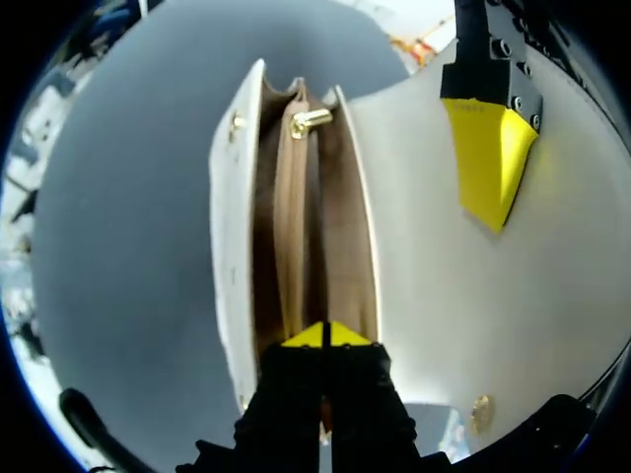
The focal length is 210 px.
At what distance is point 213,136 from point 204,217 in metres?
0.087

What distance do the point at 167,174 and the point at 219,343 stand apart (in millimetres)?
165

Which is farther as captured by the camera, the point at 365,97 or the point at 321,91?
the point at 365,97

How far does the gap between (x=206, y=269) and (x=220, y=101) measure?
0.187m

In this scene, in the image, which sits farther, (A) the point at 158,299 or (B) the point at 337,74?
(B) the point at 337,74

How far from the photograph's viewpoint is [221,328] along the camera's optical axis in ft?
0.519

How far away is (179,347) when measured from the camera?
0.139 m

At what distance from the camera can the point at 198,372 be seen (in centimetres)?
14.3

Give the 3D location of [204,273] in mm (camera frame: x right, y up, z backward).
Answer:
(-105, -24, -161)

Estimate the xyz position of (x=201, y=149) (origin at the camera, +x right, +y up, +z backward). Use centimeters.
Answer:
(-12.4, 9.6, -16.7)

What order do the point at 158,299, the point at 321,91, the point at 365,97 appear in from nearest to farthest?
the point at 158,299 → the point at 321,91 → the point at 365,97

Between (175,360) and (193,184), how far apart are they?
16.5cm

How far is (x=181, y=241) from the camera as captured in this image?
15.4 cm

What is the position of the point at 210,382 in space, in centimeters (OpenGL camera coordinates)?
(-10.9, -13.0, -14.6)

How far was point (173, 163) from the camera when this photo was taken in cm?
15.3

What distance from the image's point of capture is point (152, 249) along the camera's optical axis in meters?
0.140

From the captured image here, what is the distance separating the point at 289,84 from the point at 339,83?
0.089 metres

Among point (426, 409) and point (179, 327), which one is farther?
point (426, 409)

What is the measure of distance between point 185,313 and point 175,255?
5.2 centimetres

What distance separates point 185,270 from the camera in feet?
0.502

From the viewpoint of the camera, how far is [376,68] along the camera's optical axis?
0.311m

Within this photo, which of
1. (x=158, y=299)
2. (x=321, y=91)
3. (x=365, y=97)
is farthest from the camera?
(x=365, y=97)

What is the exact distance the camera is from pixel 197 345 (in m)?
0.148
